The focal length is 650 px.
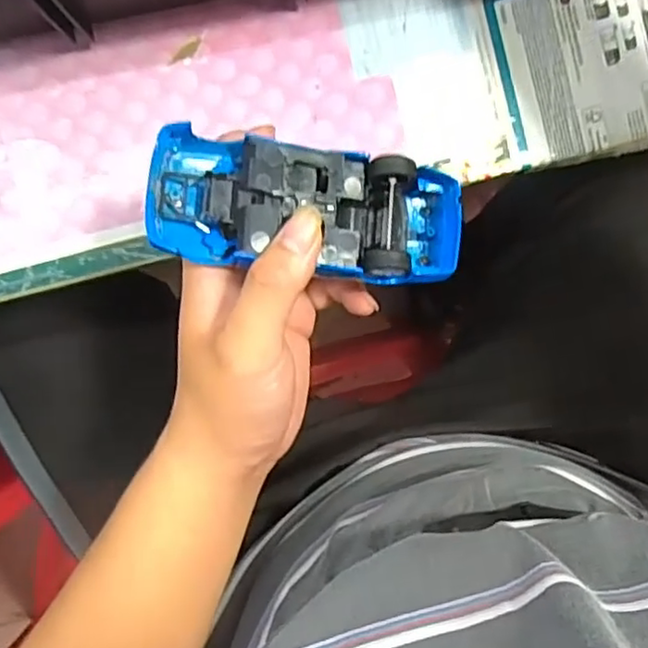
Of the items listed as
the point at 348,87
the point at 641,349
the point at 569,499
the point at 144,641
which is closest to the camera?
the point at 144,641

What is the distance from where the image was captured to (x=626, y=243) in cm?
50.7

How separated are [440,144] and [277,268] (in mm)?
183

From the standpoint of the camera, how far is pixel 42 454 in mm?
466

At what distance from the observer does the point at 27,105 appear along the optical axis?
1.229 ft

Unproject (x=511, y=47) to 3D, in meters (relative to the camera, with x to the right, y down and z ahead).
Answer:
(0.111, -0.164, 0.384)

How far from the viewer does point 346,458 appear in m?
0.424

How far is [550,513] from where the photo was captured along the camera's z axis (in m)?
0.335

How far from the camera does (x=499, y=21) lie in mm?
384

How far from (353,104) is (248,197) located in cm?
14.6

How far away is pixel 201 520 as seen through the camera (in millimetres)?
285

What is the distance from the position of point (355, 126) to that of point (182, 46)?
0.112 metres

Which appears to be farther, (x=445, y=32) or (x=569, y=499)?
(x=445, y=32)

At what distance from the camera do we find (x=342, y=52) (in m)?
0.380

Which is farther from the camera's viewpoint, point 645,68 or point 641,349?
point 641,349

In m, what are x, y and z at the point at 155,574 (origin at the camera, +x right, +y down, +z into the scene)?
(-0.073, 0.108, 0.280)

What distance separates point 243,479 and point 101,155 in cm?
20.9

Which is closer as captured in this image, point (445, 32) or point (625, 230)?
point (445, 32)

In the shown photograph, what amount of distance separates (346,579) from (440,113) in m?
0.263

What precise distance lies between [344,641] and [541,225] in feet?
1.228

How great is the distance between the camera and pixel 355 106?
382mm

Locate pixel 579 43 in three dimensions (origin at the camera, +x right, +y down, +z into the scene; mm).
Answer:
(151, -167, 385)

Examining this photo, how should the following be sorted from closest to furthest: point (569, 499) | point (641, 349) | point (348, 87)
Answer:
point (569, 499) → point (348, 87) → point (641, 349)
